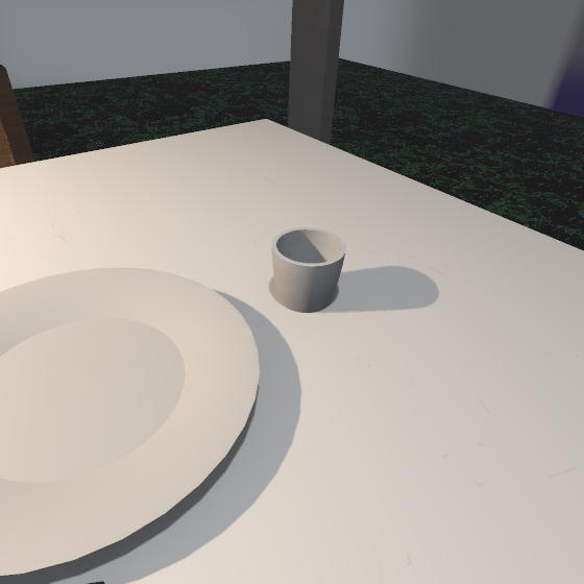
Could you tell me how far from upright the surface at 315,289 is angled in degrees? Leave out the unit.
7
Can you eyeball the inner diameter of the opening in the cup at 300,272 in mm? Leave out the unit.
50
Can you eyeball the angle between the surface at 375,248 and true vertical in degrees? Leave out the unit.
90
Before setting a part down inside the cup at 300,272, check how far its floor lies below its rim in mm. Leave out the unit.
40
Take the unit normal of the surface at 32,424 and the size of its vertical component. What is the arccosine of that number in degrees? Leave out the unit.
0
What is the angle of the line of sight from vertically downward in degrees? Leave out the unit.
53
